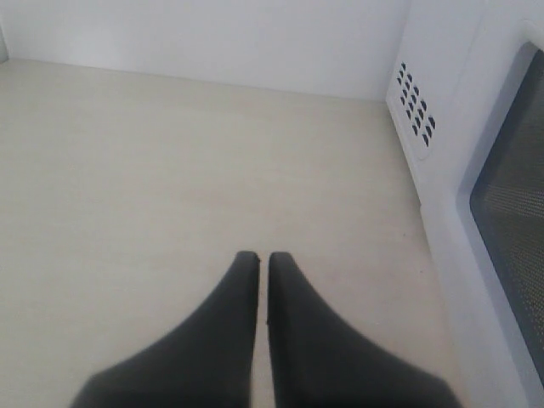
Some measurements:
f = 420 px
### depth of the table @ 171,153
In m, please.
0.496 meters.

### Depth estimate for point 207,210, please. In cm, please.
41.6 centimeters.

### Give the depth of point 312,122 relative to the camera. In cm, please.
59.5 centimeters.

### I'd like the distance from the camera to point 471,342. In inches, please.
11.0 inches.

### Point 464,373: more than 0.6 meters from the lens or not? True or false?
False.

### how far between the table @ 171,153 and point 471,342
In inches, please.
14.1 inches.

